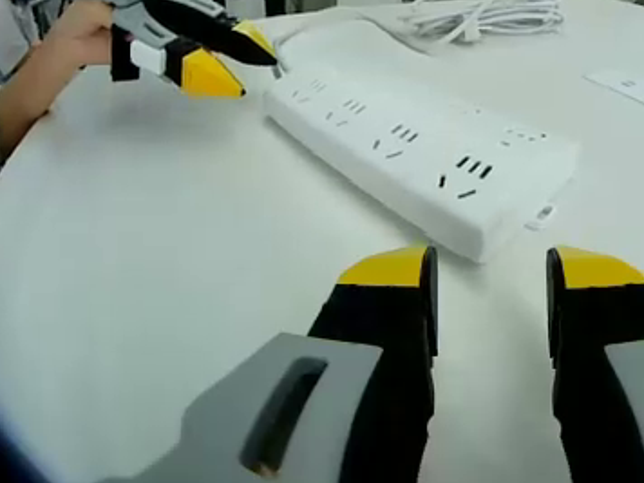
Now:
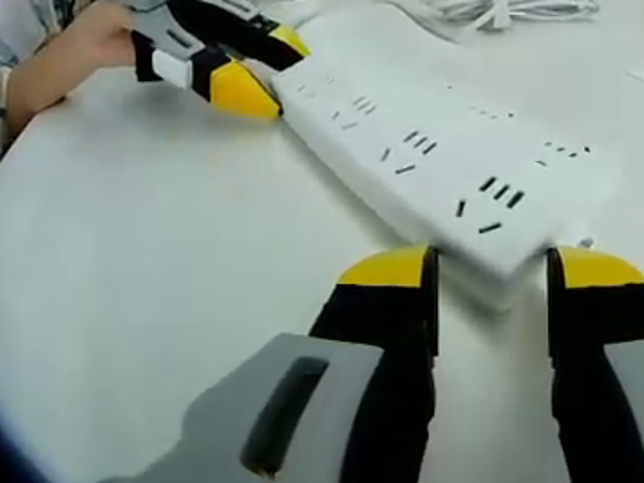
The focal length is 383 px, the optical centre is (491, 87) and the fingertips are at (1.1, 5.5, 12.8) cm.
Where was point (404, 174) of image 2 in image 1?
[393, 159]
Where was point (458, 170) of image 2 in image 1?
[438, 153]
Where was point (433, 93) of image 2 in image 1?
[412, 95]
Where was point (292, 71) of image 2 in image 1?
[284, 79]
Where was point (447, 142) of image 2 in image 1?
[426, 131]
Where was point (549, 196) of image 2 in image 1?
[512, 169]
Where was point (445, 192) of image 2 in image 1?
[428, 170]
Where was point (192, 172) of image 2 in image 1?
[188, 169]
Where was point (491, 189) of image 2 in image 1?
[465, 165]
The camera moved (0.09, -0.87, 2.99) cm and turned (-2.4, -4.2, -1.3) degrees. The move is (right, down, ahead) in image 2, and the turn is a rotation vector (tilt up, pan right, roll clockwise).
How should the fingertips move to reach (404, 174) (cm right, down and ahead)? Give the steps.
Same point in image 1: (393, 159)
Lens distortion: small
Without the rotation = (393, 159) rotated by (2.4, 4.2, 1.3) degrees = (422, 140)
Parallax in y = 140 - 174 = -34 px
Pixels from centre = 140 - 87 = 53 px
Depth = (focal length * move down - pixels from centre * move ahead) / parallax = (383 * (-0.87) - 53 * 2.99) / (-34) = (-333.21 - 158.47) / (-34) = -491.68 / (-34) = 14.5 cm
Right of the camera: about -3.4 cm
Down from the camera: about 3.4 cm
From the fingertips = (right, down, depth) - fingertips = (-3.4, 3.4, 14.5) - (1.1, 5.5, 12.8) = (-4.5, -2.1, 1.7) cm
Would closing now pinch that exact spot? no
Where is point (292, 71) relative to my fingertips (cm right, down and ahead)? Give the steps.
Same point in image 1: (284, 79)
Lens distortion: too large to triangulate
Estimated depth: about 23.1 cm
Right of the camera: about -13.3 cm
Down from the camera: about -1.1 cm
From the fingertips = (right, down, depth) - fingertips = (-13.3, -1.1, 23.1) - (1.1, 5.5, 12.8) = (-14.4, -6.6, 10.3) cm
Would closing now pinch that exact spot? no
